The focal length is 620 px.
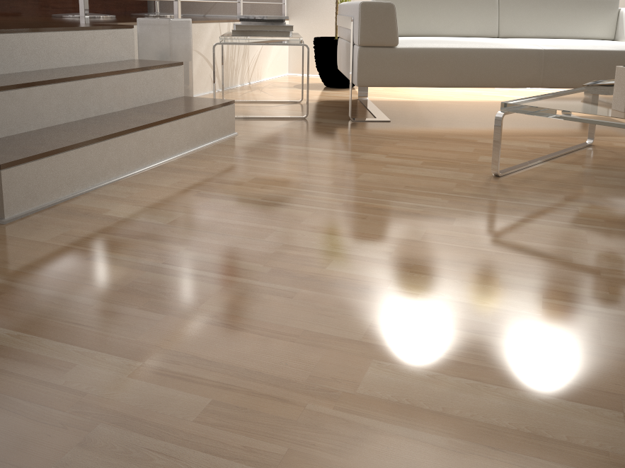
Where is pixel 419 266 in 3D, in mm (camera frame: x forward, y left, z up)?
(1370, -232, -68)

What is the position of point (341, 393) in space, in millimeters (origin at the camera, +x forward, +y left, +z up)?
(948, -43, -226)

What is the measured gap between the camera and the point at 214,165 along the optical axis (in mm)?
2147

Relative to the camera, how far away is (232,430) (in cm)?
87

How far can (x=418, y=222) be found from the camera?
163 centimetres

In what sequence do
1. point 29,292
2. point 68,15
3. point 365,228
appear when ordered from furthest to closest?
point 68,15 → point 365,228 → point 29,292

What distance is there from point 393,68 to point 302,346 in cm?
197

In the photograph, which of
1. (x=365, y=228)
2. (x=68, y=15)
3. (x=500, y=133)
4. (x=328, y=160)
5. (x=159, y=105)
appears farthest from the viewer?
(x=68, y=15)

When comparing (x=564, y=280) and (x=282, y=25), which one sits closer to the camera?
(x=564, y=280)

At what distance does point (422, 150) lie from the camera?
2414 mm

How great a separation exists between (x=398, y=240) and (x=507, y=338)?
0.47 metres

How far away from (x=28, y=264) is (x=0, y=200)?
1.04 ft

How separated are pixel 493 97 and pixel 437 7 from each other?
32.6 inches

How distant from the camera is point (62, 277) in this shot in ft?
4.27

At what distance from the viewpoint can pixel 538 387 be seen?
965mm

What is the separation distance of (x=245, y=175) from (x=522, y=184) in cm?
89

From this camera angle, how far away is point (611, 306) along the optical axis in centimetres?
120

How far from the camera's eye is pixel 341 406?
0.92m

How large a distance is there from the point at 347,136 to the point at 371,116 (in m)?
0.54

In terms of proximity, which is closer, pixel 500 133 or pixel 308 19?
pixel 500 133

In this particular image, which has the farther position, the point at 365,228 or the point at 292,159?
the point at 292,159

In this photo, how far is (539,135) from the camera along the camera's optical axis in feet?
8.94

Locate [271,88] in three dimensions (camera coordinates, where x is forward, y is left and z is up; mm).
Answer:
(4105, 280, 981)
